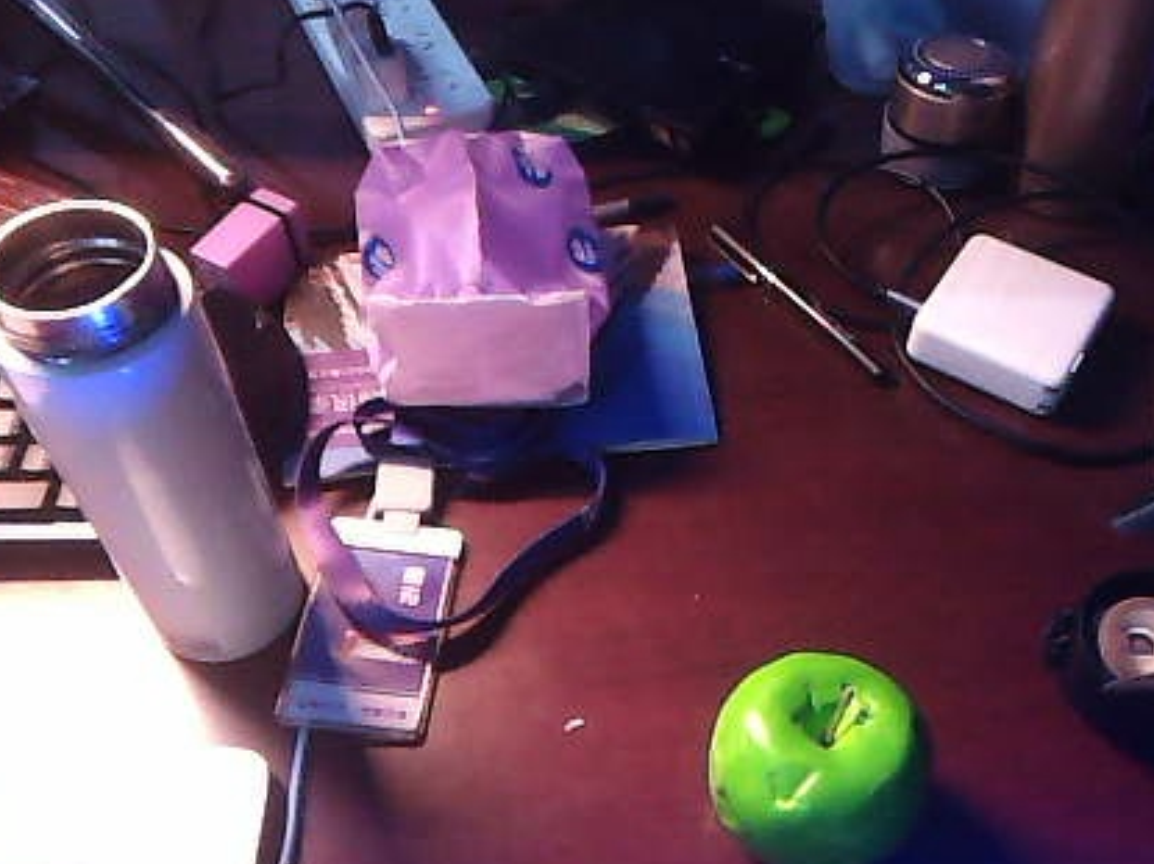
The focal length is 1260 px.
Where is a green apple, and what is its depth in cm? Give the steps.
Pixel: (816, 748)
Edge pixels: (710, 766), (927, 766)
Size in pixels = 927 − 710 = 217 px
Actual size ≈ 7.7 cm
Distance from the camera = focal length × actual size / size in pixels = 1260 × 7.7 / 217 = 44.7 cm
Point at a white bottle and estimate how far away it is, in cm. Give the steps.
Pixel: (93, 331)
Edge pixels: (62, 474), (230, 380)
Size in pixels = √((230 − 62)² + (474 − 380)²) = 193 px
Actual size ≈ 6.5 cm
Distance from the camera = focal length × actual size / size in pixels = 1260 × 6.5 / 193 = 42.4 cm
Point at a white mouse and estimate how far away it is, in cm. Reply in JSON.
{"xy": [179, 832], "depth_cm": 48.3}
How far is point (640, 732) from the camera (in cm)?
52.2
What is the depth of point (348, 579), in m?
0.548
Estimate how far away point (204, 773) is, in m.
0.499
